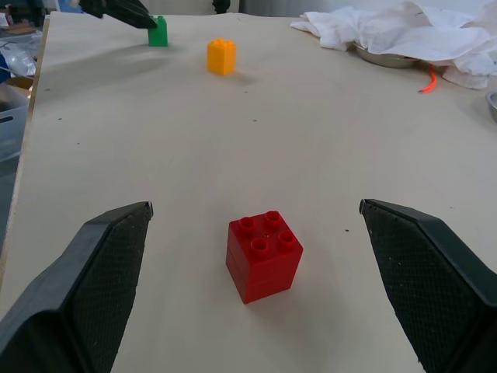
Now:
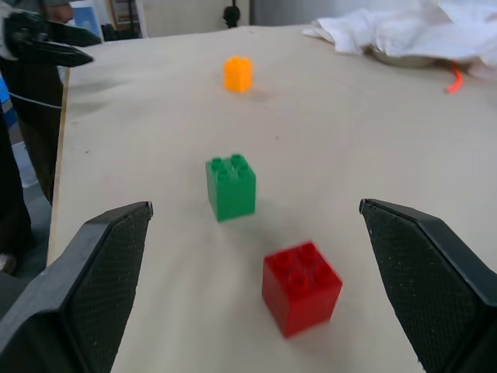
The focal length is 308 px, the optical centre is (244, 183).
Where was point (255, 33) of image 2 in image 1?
[243, 20]
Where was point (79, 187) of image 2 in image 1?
[47, 152]
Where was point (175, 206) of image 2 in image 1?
[146, 176]
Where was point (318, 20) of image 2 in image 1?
[306, 14]
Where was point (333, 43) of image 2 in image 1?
[319, 38]
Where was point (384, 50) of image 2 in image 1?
[366, 48]
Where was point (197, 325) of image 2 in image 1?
[158, 287]
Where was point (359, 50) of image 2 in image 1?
[343, 46]
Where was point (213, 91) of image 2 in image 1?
[195, 71]
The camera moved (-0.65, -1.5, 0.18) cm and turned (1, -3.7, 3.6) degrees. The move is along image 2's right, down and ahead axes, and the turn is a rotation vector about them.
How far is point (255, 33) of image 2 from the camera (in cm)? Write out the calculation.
In image 1: (243, 20)
Lens distortion: small
Corrected for the turn = (243, 20) rotated by (-1, 3.7, -3.6) degrees = (253, 26)
Shift in y = 26 − 33 = -7 px, too small to triangulate
Estimated depth ≈ 76.4 cm
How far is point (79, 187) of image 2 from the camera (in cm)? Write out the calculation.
In image 1: (47, 152)
Lens distortion: small
Corrected for the turn = (47, 152) rotated by (-1, 3.7, -3.6) degrees = (73, 170)
Shift in y = 170 − 187 = -17 px
Pixels from centre = 170 − 183 = -13 px
Depth = (focal length × move down − pixels from centre × move ahead) ÷ shift = (308 × (-1.5) − (-13) × 0.18) ÷ (-17) = (-462 − (-2.34)) ÷ (-17) = -459.66 ÷ (-17) = 27.0 cm
